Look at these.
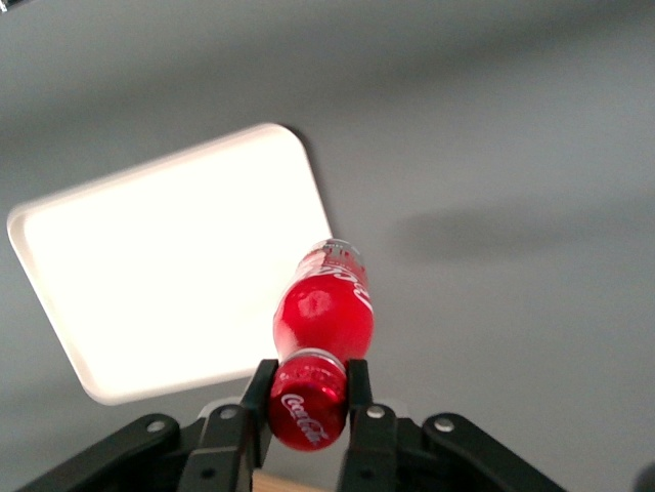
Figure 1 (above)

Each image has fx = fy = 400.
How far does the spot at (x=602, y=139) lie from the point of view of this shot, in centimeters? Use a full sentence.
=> The camera depth at the spot at (x=602, y=139) is 38.3 centimetres.
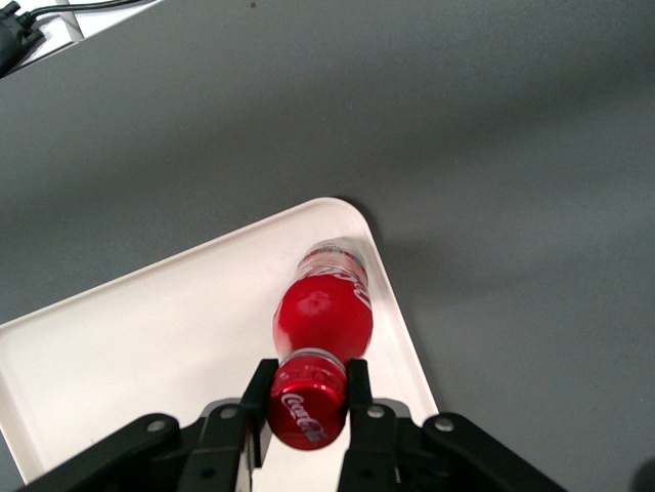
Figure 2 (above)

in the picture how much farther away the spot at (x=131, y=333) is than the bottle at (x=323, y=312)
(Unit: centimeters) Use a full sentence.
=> The extra depth of the spot at (x=131, y=333) over the bottle at (x=323, y=312) is 15.3 centimetres.
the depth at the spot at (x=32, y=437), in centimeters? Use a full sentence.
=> Measured from the camera, the spot at (x=32, y=437) is 35.0 centimetres away.
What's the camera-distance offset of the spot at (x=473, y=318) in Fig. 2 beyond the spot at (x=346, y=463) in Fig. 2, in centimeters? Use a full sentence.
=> Depth-wise, the spot at (x=473, y=318) in Fig. 2 exceeds the spot at (x=346, y=463) in Fig. 2 by 23.1 centimetres.
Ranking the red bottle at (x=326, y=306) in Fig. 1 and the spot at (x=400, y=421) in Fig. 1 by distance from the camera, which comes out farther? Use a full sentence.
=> Measured from the camera, the farther of the red bottle at (x=326, y=306) in Fig. 1 and the spot at (x=400, y=421) in Fig. 1 is the red bottle at (x=326, y=306) in Fig. 1.
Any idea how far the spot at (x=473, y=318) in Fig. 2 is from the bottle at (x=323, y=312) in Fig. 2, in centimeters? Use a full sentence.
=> A string stretched from the spot at (x=473, y=318) in Fig. 2 to the bottle at (x=323, y=312) in Fig. 2 would measure 17.5 centimetres.
